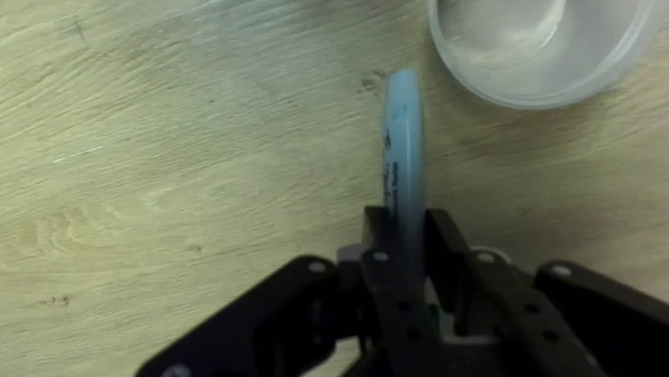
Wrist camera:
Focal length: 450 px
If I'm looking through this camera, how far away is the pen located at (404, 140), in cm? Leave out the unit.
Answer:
16.3
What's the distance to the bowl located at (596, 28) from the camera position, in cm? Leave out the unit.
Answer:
27.3
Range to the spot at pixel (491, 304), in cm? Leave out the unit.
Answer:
10.4
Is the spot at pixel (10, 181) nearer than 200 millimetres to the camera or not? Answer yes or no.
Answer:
No.
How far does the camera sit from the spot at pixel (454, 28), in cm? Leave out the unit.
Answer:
30.6
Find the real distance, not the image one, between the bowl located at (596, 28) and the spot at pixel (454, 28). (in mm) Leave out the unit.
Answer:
81
